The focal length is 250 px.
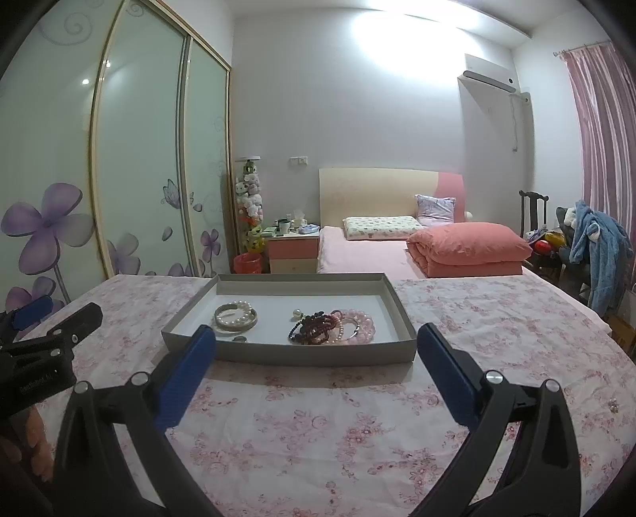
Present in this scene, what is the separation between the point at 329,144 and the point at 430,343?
7.661ft

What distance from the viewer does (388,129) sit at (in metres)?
2.057

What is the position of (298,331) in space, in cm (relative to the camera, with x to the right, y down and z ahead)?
(-2.6, 10.1, 33.2)

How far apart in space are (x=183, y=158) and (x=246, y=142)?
924 millimetres

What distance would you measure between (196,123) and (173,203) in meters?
0.690

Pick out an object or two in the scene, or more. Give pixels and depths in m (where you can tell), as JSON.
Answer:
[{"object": "shallow grey tray", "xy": [290, 354], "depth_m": 0.256}, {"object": "blue garment", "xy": [596, 247]}, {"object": "floral tablecloth", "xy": [338, 430], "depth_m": 0.179}, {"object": "small ring", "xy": [239, 339]}, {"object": "pearl earring", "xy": [296, 314], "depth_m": 0.362}]

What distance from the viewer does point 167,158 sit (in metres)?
1.247

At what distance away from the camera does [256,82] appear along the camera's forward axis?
1944mm

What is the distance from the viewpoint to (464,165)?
2097mm

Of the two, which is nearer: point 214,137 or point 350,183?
point 214,137

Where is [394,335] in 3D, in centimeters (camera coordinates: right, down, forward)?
(10.6, 10.4, 31.0)

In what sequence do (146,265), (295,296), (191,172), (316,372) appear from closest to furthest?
(316,372) < (295,296) < (146,265) < (191,172)

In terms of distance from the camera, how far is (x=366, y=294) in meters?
0.427

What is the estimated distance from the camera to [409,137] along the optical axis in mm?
2064

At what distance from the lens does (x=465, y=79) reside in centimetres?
178.0

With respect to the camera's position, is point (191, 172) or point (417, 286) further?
point (191, 172)

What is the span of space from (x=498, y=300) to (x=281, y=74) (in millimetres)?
2572

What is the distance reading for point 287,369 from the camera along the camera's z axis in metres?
0.260
